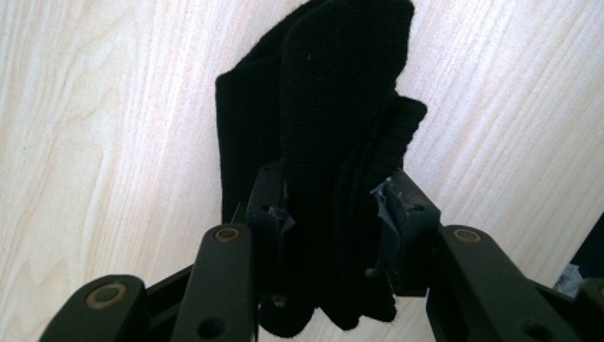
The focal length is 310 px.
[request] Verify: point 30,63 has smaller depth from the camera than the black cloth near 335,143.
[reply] nope
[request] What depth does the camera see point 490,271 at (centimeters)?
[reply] roughly 6.0 cm
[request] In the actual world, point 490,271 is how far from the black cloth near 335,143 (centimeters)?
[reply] roughly 4.7 cm
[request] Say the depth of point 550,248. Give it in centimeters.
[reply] roughly 14.5 cm
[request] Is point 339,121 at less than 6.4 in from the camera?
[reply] yep
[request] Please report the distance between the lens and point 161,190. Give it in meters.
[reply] roughly 0.165 m
